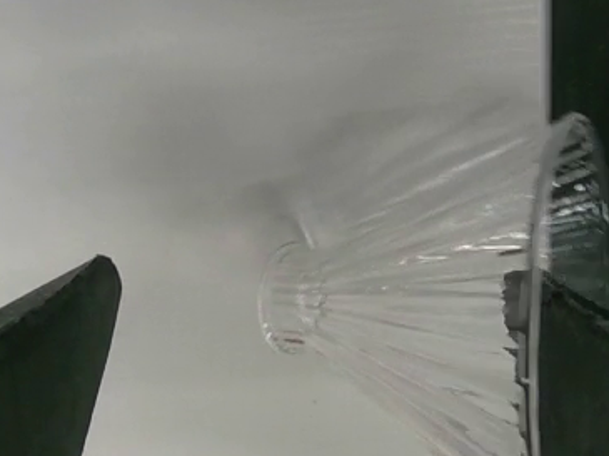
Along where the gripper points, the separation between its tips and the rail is 5 cm.
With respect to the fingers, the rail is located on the right.
